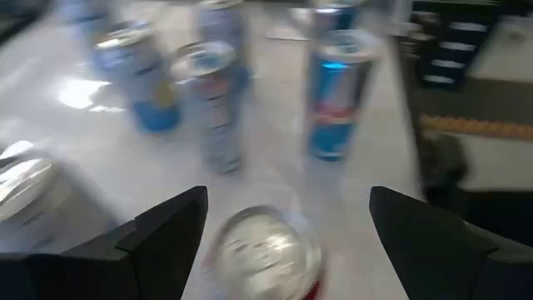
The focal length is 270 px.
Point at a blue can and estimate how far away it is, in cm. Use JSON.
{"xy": [345, 54], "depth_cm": 22.9}
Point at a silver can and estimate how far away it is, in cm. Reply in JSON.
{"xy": [54, 217], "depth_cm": 17.3}
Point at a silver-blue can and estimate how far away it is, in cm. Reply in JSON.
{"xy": [206, 63], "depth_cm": 22.4}
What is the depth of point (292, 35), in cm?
51.2
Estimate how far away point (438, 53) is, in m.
0.617
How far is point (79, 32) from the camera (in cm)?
38.0
